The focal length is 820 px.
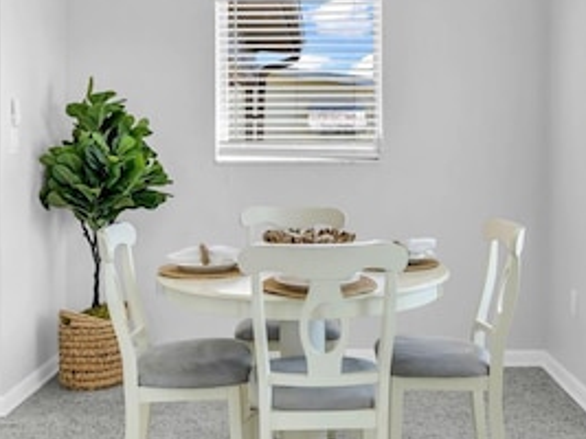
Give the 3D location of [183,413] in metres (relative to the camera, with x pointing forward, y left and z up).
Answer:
(4.02, 0.52, -0.93)

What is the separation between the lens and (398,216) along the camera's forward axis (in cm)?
491

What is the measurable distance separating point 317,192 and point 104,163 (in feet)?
4.26

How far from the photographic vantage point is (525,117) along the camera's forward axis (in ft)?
15.8

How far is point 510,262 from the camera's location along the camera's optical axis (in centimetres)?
301

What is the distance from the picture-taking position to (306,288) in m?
2.70

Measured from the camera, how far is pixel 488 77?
15.8 ft

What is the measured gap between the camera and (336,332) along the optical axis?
3664 mm

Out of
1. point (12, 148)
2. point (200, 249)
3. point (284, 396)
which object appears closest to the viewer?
point (284, 396)

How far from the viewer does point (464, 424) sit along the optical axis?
3832mm

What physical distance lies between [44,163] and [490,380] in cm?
261

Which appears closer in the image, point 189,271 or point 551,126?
point 189,271

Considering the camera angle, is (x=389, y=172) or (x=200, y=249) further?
(x=389, y=172)

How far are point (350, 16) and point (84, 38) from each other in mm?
1595

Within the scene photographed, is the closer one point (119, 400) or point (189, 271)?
point (189, 271)

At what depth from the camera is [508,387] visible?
4.47m

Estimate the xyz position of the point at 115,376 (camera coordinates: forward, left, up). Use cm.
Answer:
(442, 94, -82)

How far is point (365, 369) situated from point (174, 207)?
8.11ft

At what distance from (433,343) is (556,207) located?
1.84m

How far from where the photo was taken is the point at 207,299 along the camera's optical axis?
2713mm

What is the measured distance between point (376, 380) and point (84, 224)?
243 cm

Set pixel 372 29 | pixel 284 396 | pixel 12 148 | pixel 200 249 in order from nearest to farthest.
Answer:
1. pixel 284 396
2. pixel 200 249
3. pixel 12 148
4. pixel 372 29

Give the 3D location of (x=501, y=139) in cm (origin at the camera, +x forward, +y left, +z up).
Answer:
(485, -124, 48)
